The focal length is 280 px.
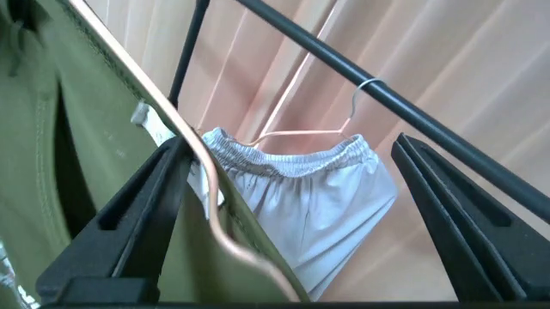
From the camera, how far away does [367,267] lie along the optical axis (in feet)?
2.428

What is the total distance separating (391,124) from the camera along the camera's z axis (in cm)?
57.9

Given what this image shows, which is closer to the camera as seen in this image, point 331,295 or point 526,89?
point 526,89

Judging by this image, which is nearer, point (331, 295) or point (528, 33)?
point (528, 33)

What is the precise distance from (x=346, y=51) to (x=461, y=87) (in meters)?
0.218

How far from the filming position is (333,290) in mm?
847

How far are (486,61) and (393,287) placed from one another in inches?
22.48

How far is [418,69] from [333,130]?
8.36 inches

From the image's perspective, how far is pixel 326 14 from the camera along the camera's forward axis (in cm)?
55.6

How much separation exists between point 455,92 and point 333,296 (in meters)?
0.669

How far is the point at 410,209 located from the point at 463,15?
393 millimetres

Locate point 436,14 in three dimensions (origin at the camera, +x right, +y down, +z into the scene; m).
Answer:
(0.278, -0.235, 0.471)

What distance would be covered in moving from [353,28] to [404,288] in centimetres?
63.6

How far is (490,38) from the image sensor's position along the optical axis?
17.79 inches

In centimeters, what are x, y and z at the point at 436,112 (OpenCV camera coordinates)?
(31.0, -7.6, 52.5)

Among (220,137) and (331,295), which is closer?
(220,137)

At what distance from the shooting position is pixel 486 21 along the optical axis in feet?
1.464

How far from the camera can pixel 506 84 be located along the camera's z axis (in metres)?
0.461

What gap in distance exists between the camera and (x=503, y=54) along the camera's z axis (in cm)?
45.1

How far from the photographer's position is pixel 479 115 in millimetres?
495

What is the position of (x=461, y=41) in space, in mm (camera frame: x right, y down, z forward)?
(321, -189, 471)
